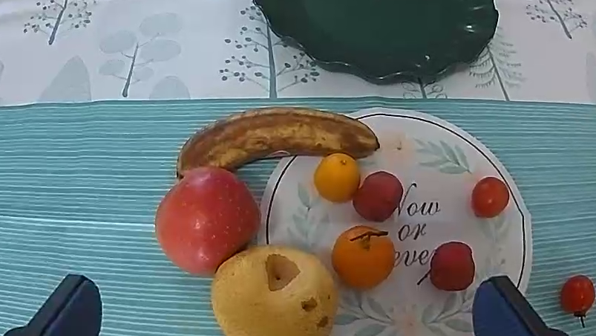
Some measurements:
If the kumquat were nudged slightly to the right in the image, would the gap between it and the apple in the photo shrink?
no

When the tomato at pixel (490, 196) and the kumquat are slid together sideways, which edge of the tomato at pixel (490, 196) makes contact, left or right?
left

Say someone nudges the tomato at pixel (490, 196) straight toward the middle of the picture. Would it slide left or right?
left

